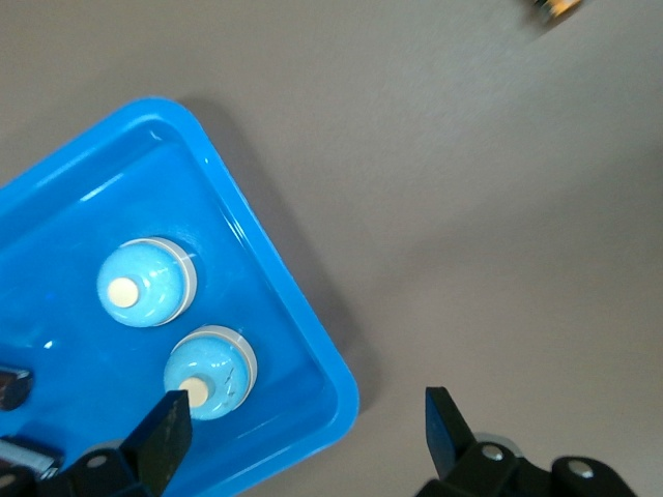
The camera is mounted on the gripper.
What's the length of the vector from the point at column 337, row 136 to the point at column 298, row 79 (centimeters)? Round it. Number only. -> 5
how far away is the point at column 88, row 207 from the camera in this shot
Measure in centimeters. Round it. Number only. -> 29
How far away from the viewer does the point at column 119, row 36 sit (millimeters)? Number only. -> 281
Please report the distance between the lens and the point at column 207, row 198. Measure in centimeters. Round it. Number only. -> 29
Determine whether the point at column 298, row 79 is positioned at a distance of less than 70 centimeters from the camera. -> Yes.
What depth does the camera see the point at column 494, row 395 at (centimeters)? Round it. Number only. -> 30
